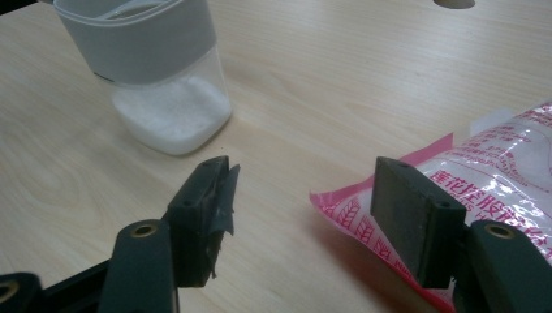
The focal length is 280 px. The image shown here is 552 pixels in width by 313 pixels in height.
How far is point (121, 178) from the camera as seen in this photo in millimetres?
210

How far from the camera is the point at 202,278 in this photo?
0.243ft

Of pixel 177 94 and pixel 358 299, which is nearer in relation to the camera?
pixel 358 299

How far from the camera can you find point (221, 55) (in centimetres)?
32.1

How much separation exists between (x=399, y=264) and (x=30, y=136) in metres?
0.307

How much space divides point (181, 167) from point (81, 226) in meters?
0.074

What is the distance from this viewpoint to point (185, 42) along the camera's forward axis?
16.0 cm

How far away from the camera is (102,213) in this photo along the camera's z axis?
19.1cm

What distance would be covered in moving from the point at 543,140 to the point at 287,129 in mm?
154

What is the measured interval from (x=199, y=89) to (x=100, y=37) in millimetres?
64

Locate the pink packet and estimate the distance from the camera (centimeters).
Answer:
[495, 176], 12.4 centimeters

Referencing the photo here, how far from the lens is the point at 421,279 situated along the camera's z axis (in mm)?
71

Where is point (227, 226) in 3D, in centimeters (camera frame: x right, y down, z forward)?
(-1.4, 2.0, 8.2)

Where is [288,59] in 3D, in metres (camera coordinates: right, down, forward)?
(0.014, -0.104, 0.305)

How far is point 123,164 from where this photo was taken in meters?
0.219

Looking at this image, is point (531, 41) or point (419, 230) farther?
point (531, 41)

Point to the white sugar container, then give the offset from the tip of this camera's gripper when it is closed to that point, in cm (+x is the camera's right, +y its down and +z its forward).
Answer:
(162, 78), offset (-7.5, -5.1, 5.1)

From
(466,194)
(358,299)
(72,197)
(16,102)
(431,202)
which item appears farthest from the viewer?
(16,102)

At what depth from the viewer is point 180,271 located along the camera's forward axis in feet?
0.239
